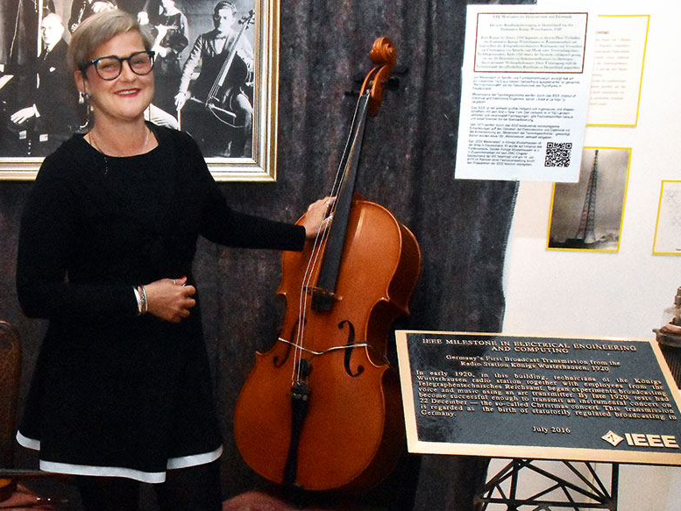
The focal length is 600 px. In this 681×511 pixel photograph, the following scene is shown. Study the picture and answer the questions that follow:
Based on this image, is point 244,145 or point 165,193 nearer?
point 165,193

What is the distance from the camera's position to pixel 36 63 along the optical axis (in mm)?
2014

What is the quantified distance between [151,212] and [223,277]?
663 millimetres

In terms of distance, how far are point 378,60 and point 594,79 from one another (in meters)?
0.69

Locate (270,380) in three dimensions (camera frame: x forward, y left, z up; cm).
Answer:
(169, 20, -35)

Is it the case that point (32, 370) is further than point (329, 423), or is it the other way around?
point (32, 370)

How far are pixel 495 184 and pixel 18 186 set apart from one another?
164 centimetres

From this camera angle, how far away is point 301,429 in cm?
162

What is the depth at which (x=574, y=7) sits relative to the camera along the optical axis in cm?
178

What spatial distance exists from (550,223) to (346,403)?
0.89 m

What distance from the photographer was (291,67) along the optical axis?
196 cm

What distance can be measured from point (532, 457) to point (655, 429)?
29 centimetres

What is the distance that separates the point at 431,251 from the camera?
201 centimetres

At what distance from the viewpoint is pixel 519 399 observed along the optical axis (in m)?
1.36

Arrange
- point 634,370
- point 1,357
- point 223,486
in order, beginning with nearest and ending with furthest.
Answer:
point 634,370, point 1,357, point 223,486

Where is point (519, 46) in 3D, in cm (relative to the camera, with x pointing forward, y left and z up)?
(181, -54, 63)

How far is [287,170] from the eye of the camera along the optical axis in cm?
202

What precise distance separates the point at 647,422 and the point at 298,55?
145cm

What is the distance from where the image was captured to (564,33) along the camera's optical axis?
5.86 feet

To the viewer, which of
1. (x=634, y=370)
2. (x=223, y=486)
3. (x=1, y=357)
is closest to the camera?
(x=634, y=370)

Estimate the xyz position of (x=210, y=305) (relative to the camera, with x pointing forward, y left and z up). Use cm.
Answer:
(210, 46, -18)

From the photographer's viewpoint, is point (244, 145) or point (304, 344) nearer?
point (304, 344)

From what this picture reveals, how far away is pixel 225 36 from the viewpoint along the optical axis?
195 cm
